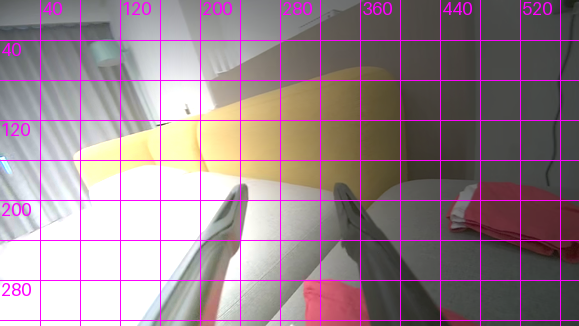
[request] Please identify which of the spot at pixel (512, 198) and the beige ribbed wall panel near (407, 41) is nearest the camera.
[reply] spot at pixel (512, 198)
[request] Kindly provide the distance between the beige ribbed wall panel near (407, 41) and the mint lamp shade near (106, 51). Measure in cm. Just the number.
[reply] 283.5
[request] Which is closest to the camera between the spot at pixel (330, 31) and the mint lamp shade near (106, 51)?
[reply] spot at pixel (330, 31)
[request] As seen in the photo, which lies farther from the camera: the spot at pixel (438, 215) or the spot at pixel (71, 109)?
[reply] spot at pixel (71, 109)
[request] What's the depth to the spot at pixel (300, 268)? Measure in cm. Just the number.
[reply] 46.5
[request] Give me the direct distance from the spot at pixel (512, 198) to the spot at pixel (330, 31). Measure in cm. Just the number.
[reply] 80.7
